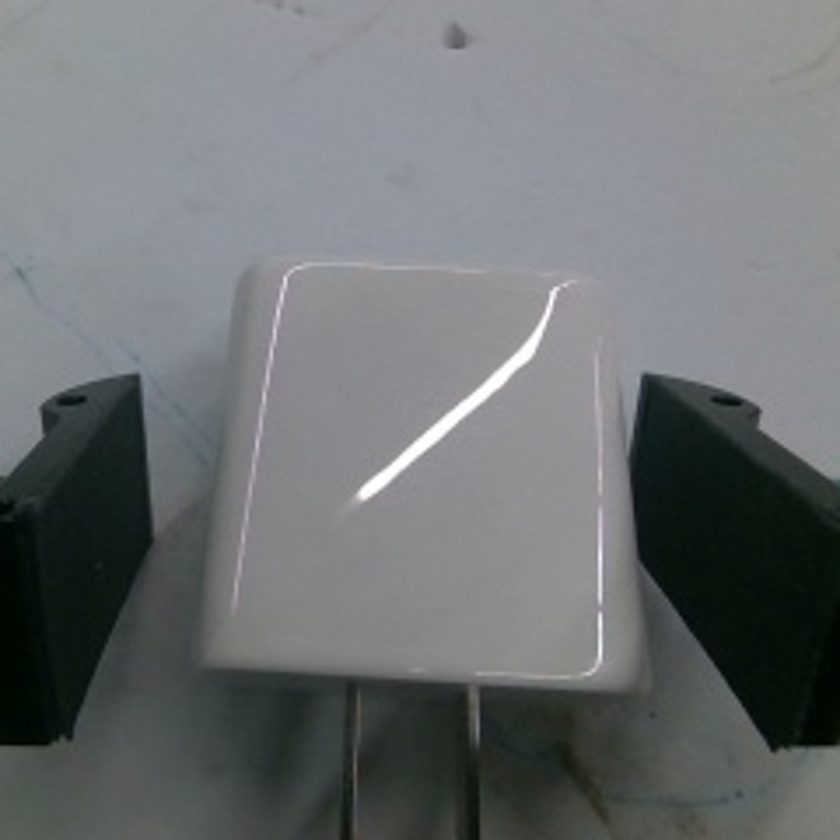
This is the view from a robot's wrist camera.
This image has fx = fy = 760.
The white USB charger block has a width of 4.1 cm.
